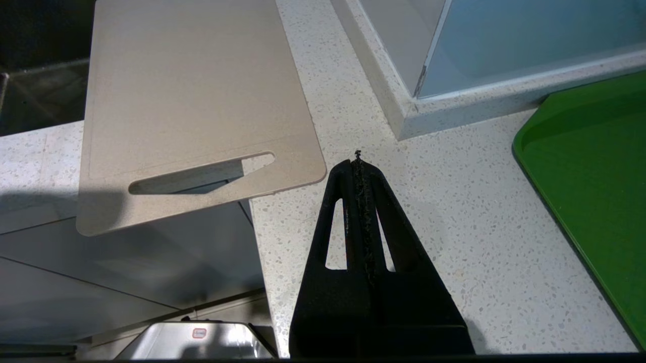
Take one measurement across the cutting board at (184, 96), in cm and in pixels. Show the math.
True size ≈ 25.0 cm
Edges: (84, 120), (296, 70)
Size in pixels = √((296 − 84)² + (120 − 70)²) = 218 px
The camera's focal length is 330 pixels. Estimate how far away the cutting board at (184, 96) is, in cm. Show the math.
Distance = focal length × true size / size in pixels = 330 × 25.0 / 218 = 37.8 cm
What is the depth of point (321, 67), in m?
0.405
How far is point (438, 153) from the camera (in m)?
0.345
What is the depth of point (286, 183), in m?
0.329
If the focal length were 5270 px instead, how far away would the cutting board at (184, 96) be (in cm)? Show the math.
Distance = focal length × true size / size in pixels = 5270 × 25.0 / 218 = 604.4 cm
